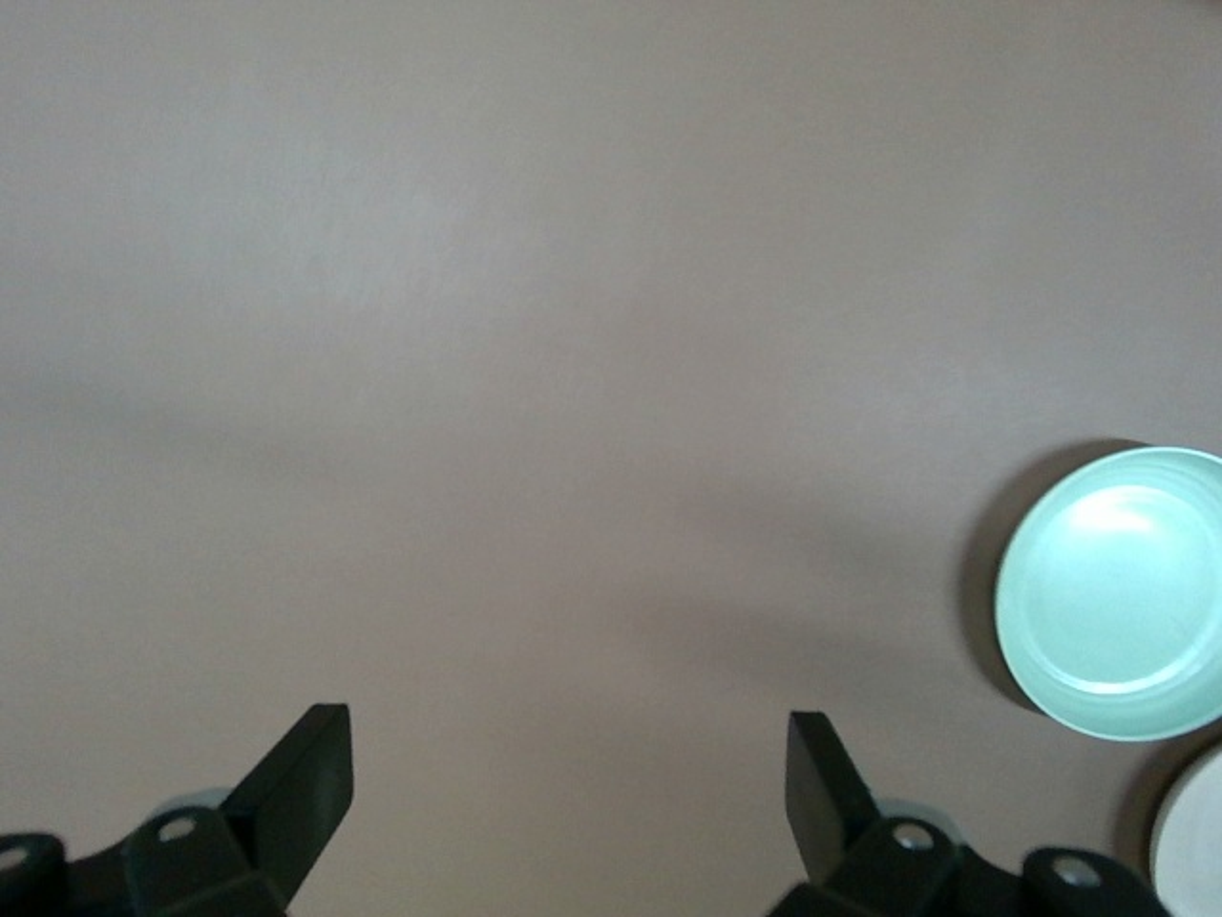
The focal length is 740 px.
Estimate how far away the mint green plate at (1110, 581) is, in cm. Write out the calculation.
Actual size ≈ 19.0 cm
Edge pixels: (1108, 457), (1108, 738)
Apparent size = 738 − 457 = 281 px
Depth = focal length × actual size ÷ apparent size = 740 × 19.0 ÷ 281 = 50.0 cm
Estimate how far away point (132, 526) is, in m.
0.478
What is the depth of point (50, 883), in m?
0.096
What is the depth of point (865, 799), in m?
0.117
